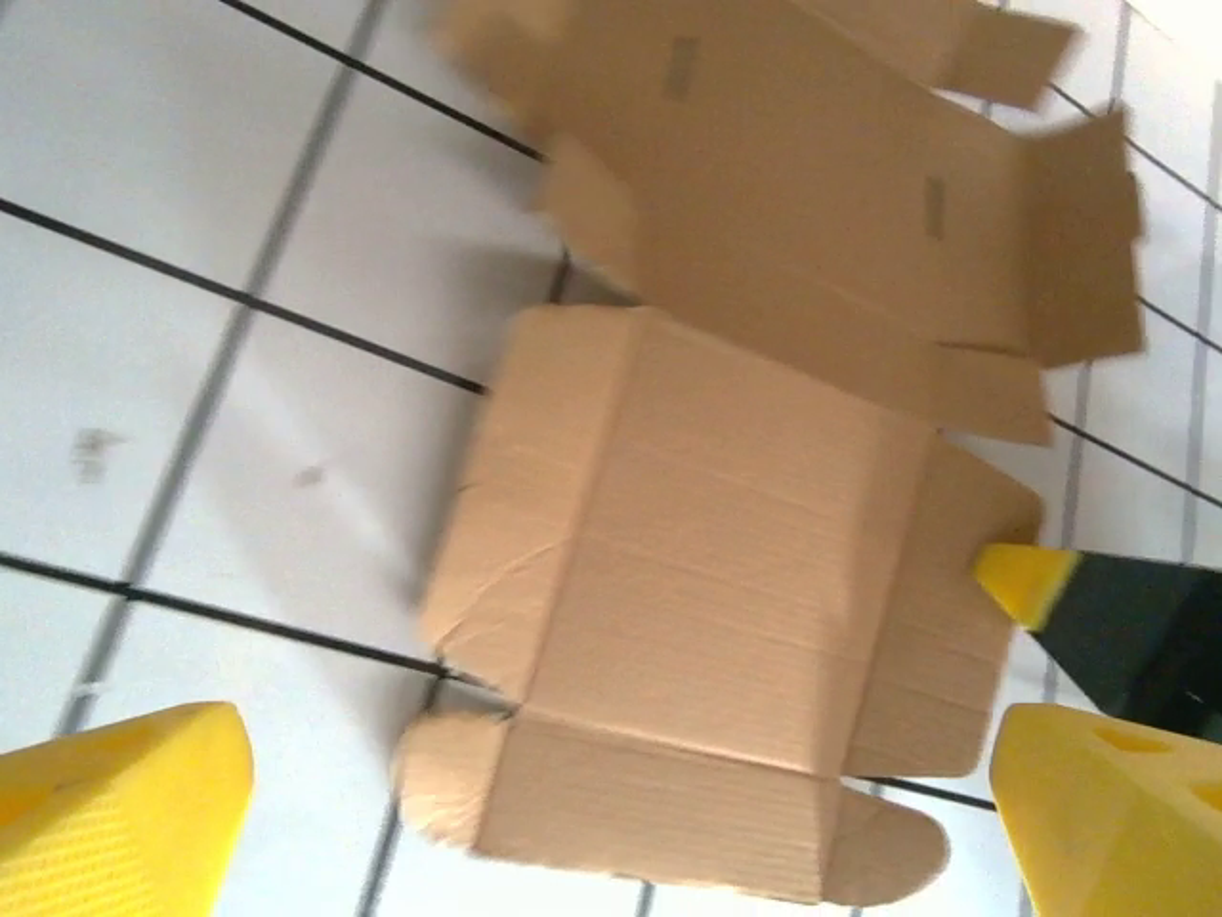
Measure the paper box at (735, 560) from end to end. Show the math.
Physical size ≈ 20.1 cm
Edge pixels: (645, 878), (790, 369)
Size in pixels = √((790 - 645)² + (878 - 369)²) = 529 px
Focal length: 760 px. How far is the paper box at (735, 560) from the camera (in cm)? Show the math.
Distance from the camera = focal length × physical size / size in pixels = 760 × 20.1 / 529 = 28.9 cm
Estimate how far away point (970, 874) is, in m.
0.342
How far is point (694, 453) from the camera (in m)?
0.287
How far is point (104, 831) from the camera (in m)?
0.070
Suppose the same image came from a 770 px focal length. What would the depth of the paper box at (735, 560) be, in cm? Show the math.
Distance from the camera = focal length × physical size / size in pixels = 770 × 20.1 / 529 = 29.3 cm
